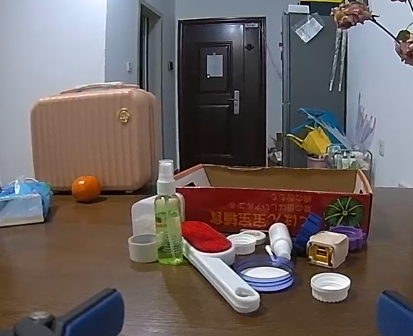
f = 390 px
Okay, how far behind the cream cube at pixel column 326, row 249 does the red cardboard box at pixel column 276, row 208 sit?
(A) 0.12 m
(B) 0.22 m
A
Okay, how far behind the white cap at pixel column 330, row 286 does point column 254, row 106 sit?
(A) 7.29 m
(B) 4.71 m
B
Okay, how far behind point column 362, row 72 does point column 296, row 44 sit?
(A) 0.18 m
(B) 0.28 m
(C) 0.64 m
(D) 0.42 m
C
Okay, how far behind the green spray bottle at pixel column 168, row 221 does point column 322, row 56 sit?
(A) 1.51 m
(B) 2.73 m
B
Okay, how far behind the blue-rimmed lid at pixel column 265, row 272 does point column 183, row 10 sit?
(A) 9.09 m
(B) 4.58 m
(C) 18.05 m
B
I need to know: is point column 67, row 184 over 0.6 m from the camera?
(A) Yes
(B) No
A
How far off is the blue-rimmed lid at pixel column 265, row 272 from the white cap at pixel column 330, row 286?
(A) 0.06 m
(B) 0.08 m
B
